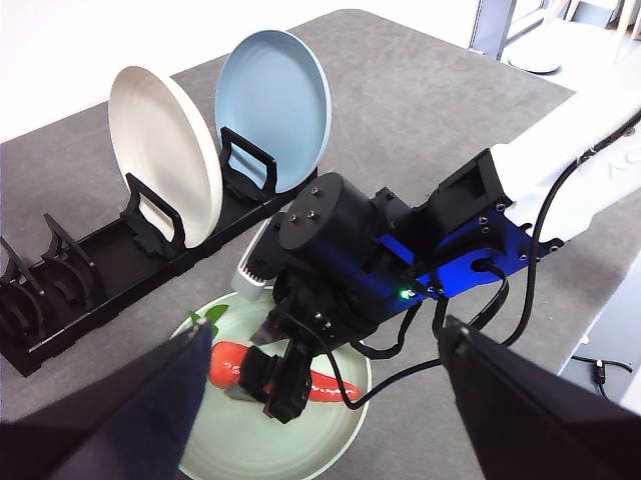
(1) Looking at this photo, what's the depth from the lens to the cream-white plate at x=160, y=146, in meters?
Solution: From where the picture was taken, the cream-white plate at x=160, y=146 is about 0.524 m away.
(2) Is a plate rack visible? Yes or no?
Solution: Yes
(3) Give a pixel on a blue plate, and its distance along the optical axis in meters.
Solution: x=271, y=95, 0.596 m
